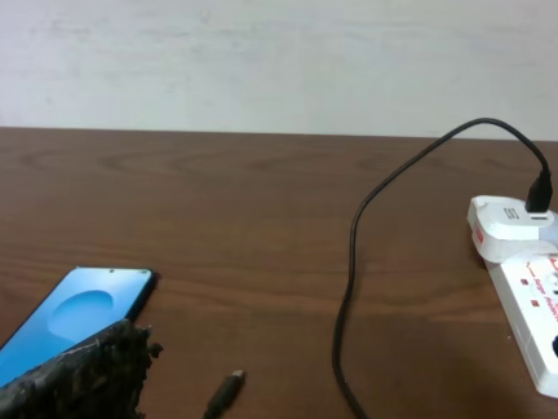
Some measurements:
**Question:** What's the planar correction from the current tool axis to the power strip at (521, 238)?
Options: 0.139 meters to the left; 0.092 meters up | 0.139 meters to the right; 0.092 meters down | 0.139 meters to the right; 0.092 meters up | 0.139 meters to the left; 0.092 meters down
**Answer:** 0.139 meters to the right; 0.092 meters down

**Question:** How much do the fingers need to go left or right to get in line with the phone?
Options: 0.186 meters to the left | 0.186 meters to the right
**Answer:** 0.186 meters to the left

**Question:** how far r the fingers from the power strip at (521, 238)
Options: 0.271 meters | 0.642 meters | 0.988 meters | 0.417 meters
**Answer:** 0.271 meters

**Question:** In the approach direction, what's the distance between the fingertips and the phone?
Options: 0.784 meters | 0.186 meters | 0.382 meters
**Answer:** 0.186 meters

